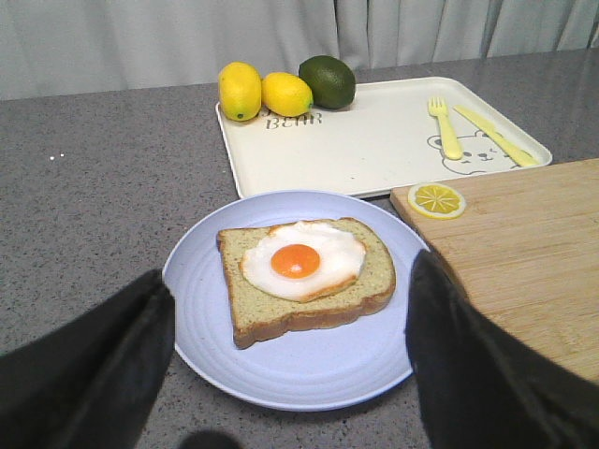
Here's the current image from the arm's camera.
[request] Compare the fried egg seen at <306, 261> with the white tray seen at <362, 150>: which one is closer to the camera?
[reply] fried egg
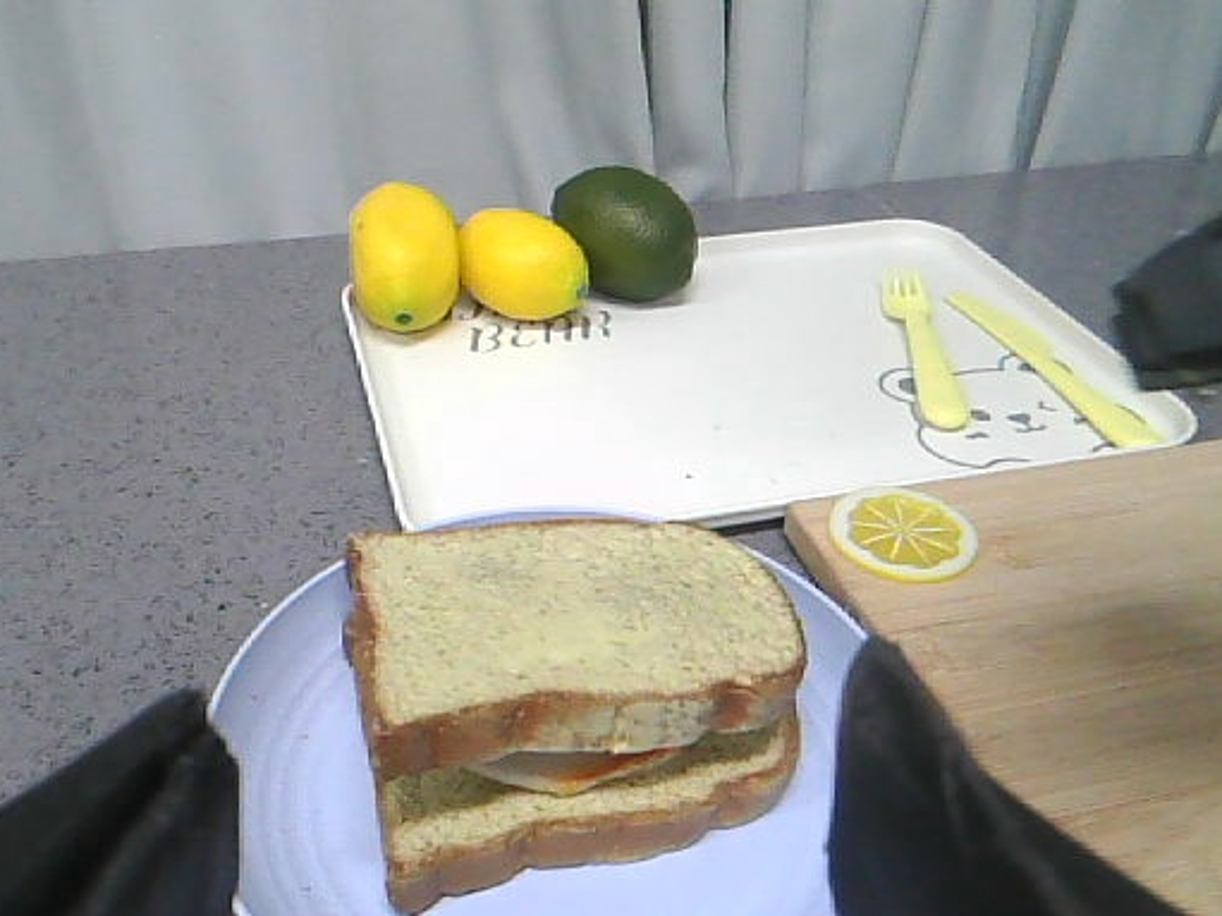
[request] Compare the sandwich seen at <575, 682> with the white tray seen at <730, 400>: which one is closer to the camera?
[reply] sandwich
